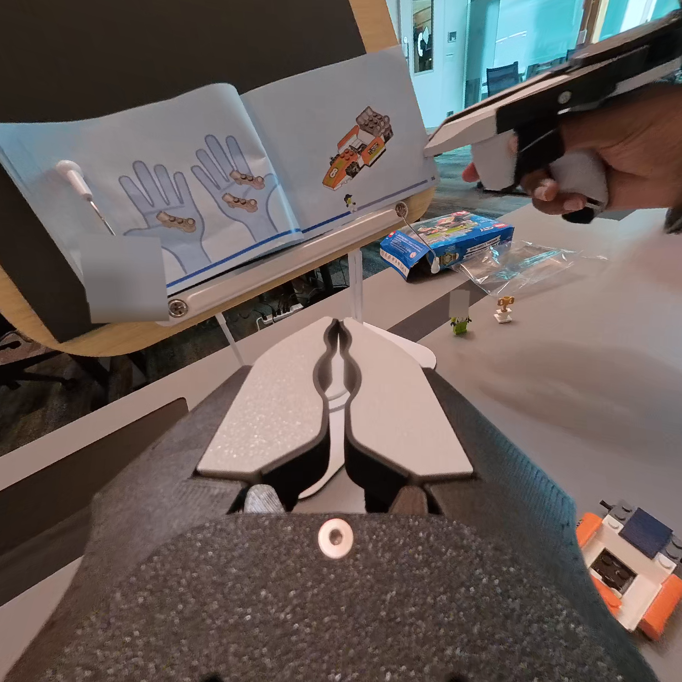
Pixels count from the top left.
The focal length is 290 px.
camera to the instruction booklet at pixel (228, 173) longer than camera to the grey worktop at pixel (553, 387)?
No.
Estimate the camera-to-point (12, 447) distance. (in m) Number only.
1.370
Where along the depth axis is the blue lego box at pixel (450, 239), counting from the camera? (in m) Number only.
0.474
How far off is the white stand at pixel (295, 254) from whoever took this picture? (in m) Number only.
0.207
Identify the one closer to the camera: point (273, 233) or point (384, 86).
point (273, 233)
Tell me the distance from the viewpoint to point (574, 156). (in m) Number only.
0.211
